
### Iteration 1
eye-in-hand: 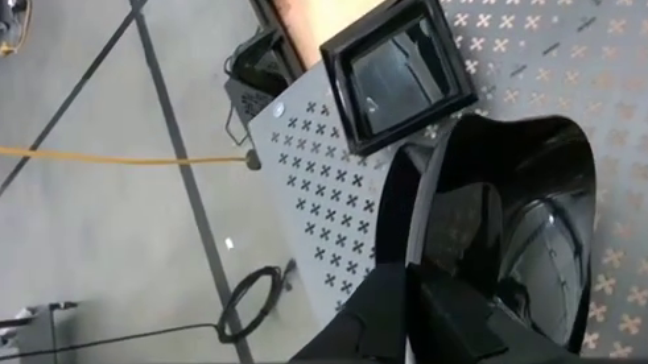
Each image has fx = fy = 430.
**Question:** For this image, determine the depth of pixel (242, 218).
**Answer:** 1.73 metres from the camera.

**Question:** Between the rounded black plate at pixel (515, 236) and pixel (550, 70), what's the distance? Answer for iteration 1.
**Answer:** Straight line: 0.08 metres.

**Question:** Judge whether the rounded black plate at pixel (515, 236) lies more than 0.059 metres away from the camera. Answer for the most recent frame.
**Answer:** yes


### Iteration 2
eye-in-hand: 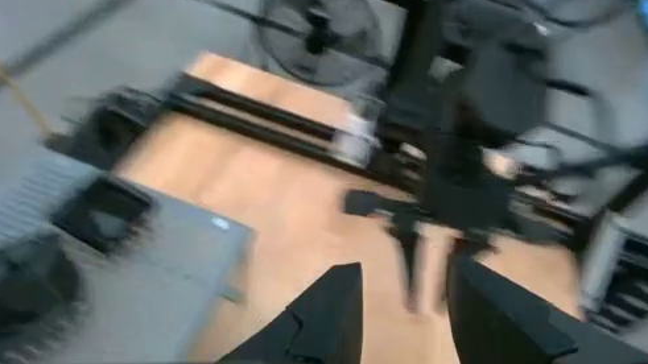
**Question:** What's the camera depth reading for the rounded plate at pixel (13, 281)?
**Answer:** 0.33 metres from the camera.

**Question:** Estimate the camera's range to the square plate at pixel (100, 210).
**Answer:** 0.40 metres or so.

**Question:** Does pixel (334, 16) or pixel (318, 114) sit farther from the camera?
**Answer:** Pixel (334, 16), it's more distant.


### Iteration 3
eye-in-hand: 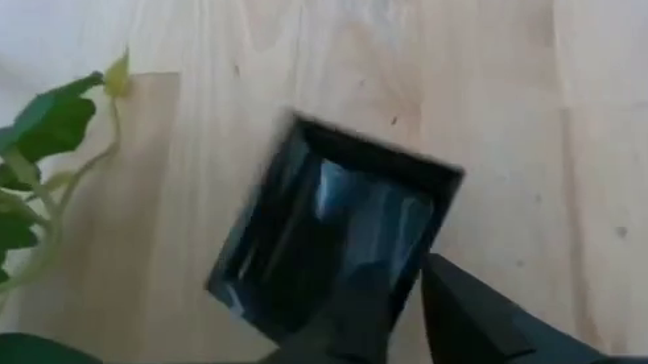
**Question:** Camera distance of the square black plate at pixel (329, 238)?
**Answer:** Approximately 0.14 metres.

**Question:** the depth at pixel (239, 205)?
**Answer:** I'd say 0.15 metres.

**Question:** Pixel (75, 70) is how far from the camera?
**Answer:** Around 0.19 metres.

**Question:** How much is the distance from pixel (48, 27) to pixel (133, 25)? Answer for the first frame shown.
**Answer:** About 1.07 metres, straight-line.

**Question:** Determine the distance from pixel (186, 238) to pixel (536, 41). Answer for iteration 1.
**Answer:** Somewhere around 1.89 metres.

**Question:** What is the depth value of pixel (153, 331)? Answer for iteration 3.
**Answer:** 0.15 metres or so.

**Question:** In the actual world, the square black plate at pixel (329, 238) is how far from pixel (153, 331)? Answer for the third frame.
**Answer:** Estimated: 0.07 metres.

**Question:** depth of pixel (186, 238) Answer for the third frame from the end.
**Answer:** Approximately 1.92 metres.

